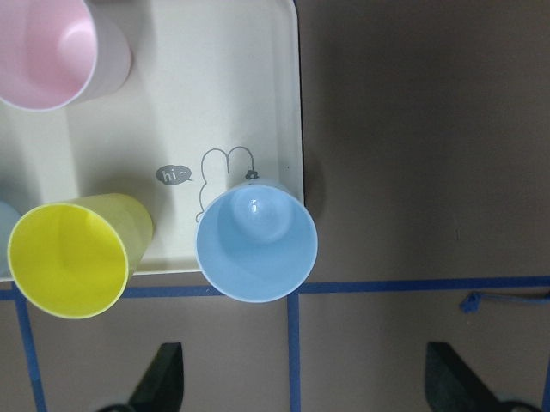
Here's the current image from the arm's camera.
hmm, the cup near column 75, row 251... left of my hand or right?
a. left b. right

a

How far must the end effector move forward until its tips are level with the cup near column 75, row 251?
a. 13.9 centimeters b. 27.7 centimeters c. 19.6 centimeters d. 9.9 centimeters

a

